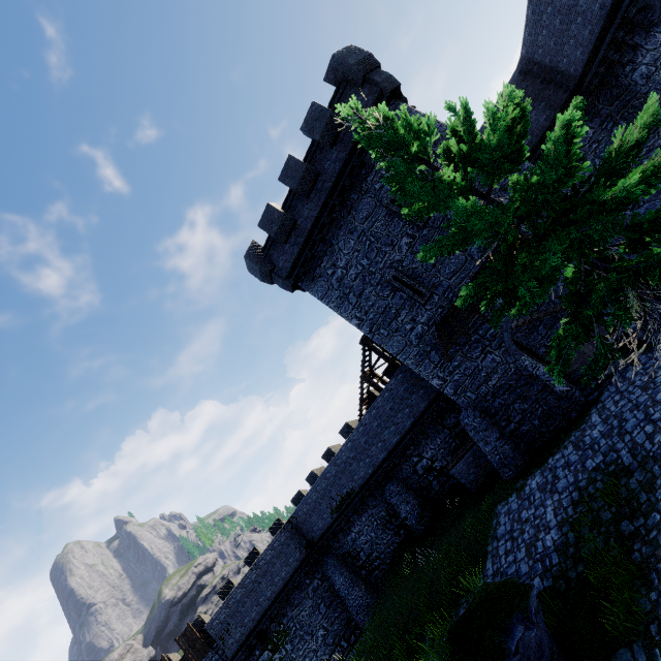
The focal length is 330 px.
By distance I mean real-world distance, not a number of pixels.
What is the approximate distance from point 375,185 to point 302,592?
26879 millimetres

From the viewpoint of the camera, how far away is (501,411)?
572 inches

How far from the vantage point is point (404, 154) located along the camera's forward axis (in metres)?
6.92

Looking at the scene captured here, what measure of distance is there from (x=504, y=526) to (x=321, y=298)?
12493 mm

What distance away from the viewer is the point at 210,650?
72.1ft

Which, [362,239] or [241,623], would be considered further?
[241,623]

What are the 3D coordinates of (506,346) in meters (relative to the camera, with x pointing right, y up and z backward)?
(7.56, -0.69, -14.20)

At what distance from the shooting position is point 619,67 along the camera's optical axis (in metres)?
12.1

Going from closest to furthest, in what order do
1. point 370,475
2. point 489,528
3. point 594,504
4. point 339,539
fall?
point 594,504 → point 489,528 → point 370,475 → point 339,539

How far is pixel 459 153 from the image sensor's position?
6879mm

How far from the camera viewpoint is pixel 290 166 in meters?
16.3

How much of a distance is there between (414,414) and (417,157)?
50.8ft

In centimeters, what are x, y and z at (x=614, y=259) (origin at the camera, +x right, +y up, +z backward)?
(502, 125, -585)

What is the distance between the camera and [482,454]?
1647cm

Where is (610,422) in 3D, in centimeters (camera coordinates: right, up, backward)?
(903, -298, -1065)

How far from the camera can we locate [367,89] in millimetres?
14750

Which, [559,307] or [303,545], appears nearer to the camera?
[559,307]

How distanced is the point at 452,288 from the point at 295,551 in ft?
71.8

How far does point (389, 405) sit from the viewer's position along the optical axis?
20.2m

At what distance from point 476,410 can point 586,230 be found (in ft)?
37.6

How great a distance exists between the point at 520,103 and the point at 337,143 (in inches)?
431

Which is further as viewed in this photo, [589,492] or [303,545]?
[303,545]

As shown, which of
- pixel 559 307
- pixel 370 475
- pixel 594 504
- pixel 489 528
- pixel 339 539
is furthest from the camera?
pixel 339 539
